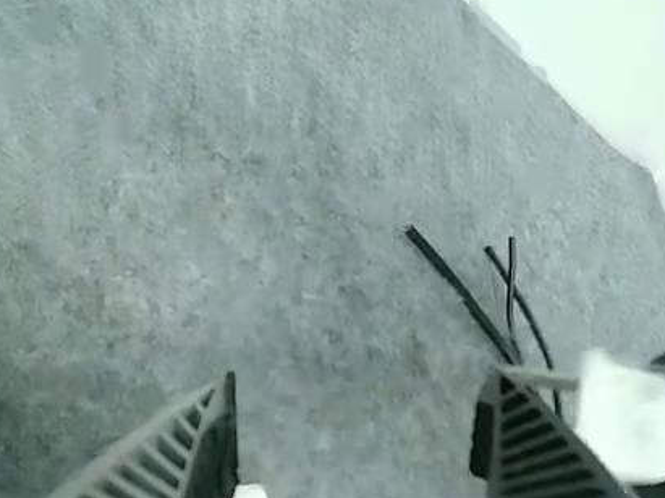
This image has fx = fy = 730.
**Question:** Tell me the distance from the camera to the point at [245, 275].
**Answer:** approximately 25.6cm

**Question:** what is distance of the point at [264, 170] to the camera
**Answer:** approximately 28.8cm

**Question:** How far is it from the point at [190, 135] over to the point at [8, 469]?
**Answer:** approximately 13.4cm

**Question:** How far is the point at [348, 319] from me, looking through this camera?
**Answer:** approximately 29.1cm

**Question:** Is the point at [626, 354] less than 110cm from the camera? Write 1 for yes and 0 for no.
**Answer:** 1

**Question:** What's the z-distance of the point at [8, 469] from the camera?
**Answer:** approximately 17.0cm

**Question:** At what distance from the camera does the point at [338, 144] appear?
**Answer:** approximately 33.7cm

